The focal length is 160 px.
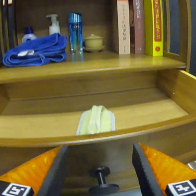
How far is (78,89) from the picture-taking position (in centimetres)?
49.5

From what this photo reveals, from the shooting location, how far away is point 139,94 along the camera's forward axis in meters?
0.495

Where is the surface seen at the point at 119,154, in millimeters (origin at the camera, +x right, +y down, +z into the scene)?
(24, 74, 177)

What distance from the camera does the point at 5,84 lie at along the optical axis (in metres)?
0.443

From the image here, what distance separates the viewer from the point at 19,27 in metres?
0.576

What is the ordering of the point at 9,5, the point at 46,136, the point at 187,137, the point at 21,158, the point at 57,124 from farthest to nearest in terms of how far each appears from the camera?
the point at 9,5
the point at 57,124
the point at 46,136
the point at 187,137
the point at 21,158

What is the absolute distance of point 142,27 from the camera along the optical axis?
497 mm

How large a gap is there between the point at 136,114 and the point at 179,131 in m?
0.218

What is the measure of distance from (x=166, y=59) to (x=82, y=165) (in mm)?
394

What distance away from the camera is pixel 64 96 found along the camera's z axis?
0.500m

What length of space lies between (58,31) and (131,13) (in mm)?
296

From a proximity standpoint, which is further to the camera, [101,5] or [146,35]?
[101,5]

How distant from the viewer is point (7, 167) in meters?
0.171

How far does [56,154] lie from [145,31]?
0.528 metres

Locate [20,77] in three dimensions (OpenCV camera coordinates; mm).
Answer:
(-173, -49, 334)

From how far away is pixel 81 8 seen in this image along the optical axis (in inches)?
22.82

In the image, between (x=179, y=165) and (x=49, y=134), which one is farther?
(x=49, y=134)

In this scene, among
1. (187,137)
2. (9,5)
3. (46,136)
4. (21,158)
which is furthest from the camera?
(9,5)

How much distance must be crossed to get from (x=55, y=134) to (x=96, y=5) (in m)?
0.597

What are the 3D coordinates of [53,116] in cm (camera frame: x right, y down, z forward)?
(-11.1, 5.6, 40.2)

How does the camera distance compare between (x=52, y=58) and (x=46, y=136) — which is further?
(x=52, y=58)

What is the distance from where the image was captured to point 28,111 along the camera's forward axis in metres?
0.426

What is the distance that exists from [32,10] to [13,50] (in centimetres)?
28.8
